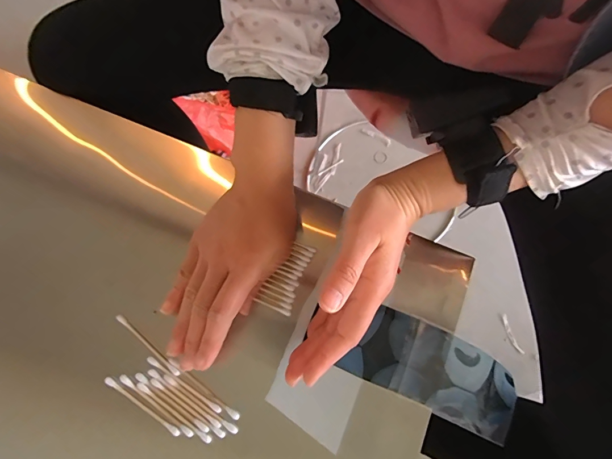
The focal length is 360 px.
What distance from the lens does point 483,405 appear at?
11.31 inches

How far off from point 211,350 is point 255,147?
16.0cm

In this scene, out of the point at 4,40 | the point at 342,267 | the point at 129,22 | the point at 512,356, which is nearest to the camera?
the point at 342,267

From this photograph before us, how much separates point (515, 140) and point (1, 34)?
1.515m

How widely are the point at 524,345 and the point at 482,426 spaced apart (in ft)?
1.700

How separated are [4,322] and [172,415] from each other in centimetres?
35.2

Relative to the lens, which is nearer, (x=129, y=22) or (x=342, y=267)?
(x=342, y=267)

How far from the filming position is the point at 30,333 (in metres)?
0.494

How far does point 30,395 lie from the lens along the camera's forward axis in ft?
1.632

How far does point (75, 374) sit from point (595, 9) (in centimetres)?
69.9

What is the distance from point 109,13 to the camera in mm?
375

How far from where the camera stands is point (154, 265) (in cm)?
58.1

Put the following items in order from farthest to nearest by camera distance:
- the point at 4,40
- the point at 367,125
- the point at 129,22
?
the point at 4,40 → the point at 367,125 → the point at 129,22

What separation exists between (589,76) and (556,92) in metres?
0.019

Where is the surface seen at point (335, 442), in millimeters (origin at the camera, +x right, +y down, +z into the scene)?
(23, 163, 276)

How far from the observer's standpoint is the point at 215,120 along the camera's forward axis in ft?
2.044

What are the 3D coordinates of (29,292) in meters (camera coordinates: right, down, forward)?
(-0.372, 0.084, 0.488)

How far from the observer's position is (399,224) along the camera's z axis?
0.843 ft

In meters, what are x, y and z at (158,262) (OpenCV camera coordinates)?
(-0.237, 0.052, 0.583)

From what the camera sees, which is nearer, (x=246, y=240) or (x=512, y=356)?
(x=246, y=240)

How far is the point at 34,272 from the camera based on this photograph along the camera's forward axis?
0.486 meters

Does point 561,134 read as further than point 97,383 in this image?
No

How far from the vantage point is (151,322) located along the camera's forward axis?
1.890 ft
